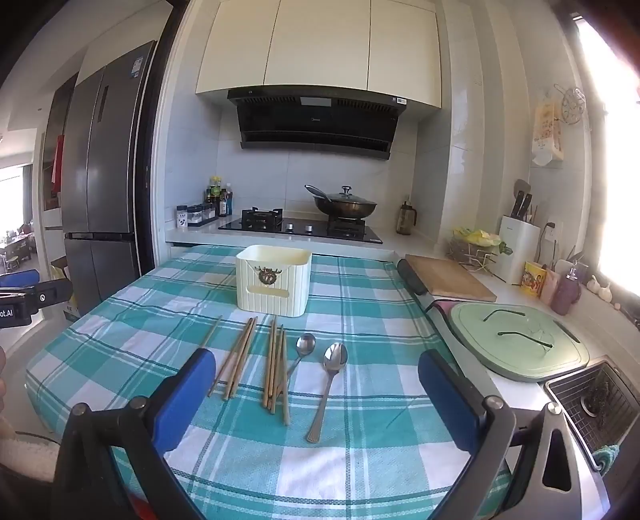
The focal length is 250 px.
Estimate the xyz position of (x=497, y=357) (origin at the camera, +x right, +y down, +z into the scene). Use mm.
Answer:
(300, 132, 308)

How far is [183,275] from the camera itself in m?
0.683

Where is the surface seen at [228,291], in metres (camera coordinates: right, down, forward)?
(-0.232, 0.040, 0.622)

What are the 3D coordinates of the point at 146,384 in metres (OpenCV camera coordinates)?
(-0.264, 0.168, 0.289)

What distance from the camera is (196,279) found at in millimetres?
662

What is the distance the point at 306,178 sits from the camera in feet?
4.579

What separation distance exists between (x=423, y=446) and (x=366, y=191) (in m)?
1.385

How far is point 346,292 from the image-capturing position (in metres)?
0.686

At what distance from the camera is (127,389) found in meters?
0.266

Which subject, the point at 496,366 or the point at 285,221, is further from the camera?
the point at 285,221

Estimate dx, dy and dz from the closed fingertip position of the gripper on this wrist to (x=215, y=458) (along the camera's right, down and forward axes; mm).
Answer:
(-118, 174, 80)

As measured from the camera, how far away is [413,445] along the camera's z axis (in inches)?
9.74

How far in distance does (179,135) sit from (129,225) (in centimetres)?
48.9

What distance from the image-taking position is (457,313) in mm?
452

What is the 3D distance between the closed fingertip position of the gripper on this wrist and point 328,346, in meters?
0.337

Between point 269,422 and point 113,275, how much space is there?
1282mm

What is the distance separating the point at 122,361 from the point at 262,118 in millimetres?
1289

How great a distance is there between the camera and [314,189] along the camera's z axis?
3.004ft

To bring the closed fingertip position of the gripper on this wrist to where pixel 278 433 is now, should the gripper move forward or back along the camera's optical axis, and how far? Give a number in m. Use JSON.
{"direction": "forward", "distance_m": 0.134}

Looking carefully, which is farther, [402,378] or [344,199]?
[344,199]

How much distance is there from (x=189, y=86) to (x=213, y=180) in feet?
1.997

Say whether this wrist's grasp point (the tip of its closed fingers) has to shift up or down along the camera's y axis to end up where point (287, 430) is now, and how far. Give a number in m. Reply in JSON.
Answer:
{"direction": "down", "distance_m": 0.160}

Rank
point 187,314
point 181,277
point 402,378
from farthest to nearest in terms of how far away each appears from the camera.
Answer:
1. point 181,277
2. point 187,314
3. point 402,378

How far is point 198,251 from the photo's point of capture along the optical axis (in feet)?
2.971

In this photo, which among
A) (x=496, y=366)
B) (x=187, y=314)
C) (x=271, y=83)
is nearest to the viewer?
(x=496, y=366)

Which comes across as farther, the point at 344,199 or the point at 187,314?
the point at 344,199

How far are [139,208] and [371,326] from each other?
3.435 feet
